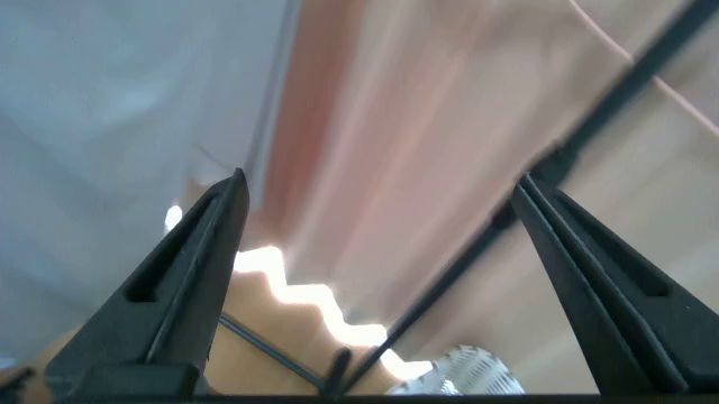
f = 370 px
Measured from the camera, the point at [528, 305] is 74.1 cm away.
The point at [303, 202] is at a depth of 78.6 cm.
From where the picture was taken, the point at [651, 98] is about 44.8 cm away.
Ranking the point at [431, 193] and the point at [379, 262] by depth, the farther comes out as the point at [379, 262].
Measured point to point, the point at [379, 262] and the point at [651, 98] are 54.5 cm apart.
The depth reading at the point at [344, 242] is 81.0 cm.
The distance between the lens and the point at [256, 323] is 86.7 cm.
